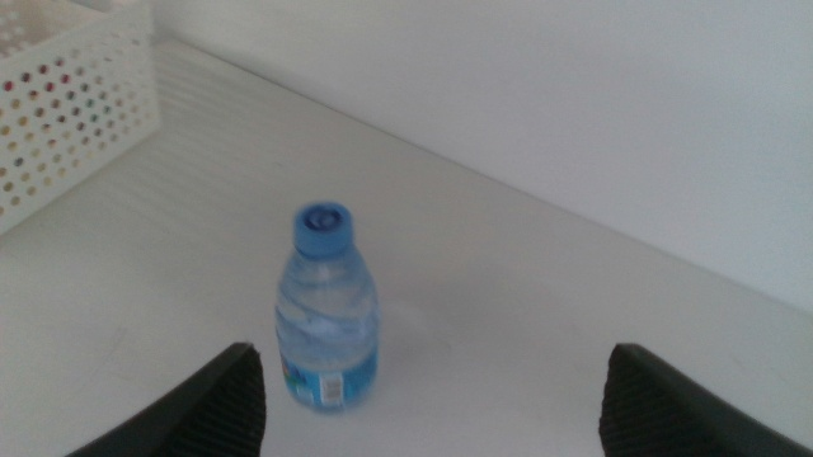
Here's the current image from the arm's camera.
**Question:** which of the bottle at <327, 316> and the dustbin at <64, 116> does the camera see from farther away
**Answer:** The dustbin is deeper.

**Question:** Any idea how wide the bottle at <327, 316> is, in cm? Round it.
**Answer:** It's about 6 cm across.

